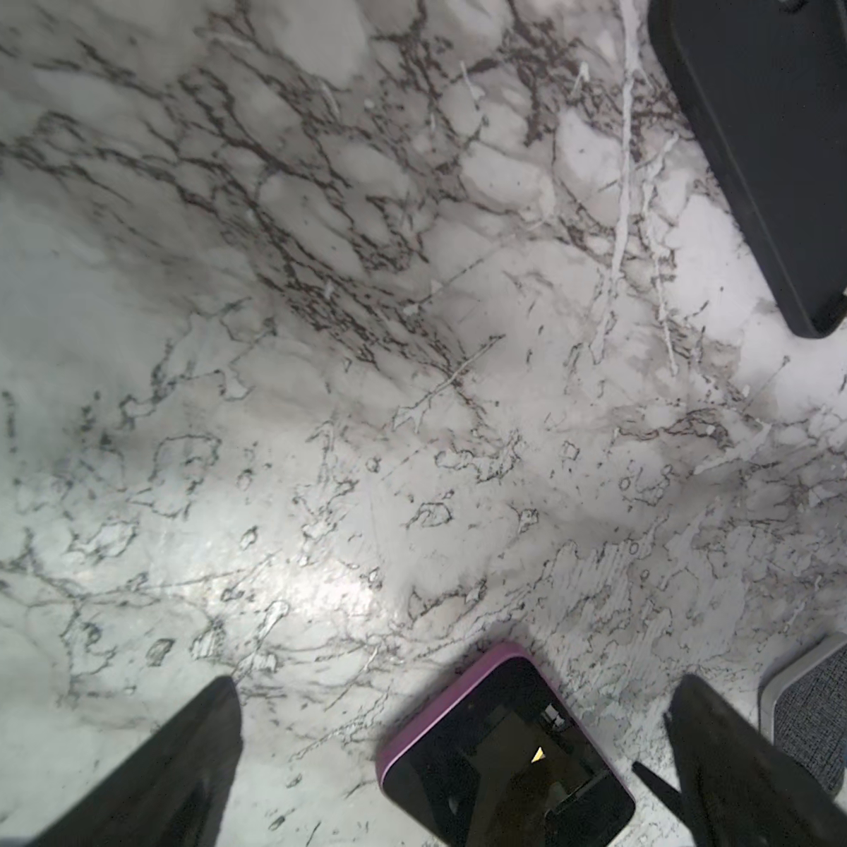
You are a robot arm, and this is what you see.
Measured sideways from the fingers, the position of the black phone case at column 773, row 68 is 12cm right.
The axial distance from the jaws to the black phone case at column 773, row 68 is 14cm.
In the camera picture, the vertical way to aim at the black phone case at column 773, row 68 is up.
